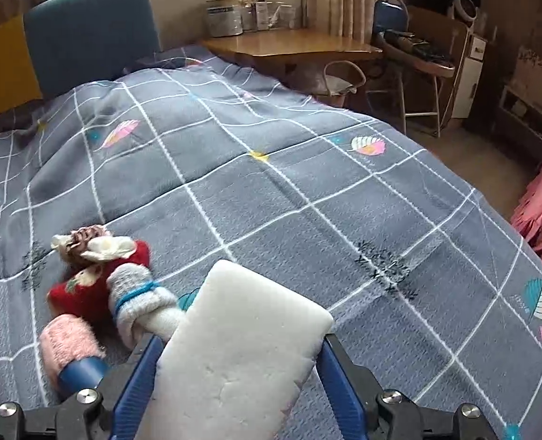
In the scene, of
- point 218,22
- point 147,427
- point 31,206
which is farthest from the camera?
point 218,22

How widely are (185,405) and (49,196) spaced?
14.80 inches

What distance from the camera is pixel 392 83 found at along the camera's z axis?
55.26 inches

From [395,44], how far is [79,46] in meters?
1.403

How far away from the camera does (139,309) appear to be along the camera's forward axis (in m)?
0.176

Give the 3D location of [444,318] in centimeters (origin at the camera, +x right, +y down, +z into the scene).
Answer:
(16.1, 8.2, 22.0)

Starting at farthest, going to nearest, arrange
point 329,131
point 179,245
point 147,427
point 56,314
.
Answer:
1. point 329,131
2. point 179,245
3. point 56,314
4. point 147,427

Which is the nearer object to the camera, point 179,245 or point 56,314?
point 56,314

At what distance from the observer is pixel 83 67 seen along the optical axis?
622 millimetres

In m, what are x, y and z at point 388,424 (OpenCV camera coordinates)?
(0.035, 0.054, 0.061)

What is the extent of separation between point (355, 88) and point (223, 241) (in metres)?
0.911

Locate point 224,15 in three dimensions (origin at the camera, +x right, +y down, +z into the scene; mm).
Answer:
(-150, -810, 921)

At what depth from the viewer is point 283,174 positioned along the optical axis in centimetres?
34.8

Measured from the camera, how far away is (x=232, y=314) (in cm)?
10.8

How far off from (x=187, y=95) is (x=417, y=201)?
0.396m

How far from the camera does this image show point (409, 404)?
6.5 centimetres

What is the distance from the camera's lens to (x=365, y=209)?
313 mm

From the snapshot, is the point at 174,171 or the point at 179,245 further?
the point at 174,171

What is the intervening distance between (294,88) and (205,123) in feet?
1.749

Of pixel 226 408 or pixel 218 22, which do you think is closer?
pixel 226 408

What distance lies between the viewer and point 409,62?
3.946 feet

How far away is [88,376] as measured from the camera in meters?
0.150

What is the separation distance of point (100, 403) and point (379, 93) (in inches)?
69.42
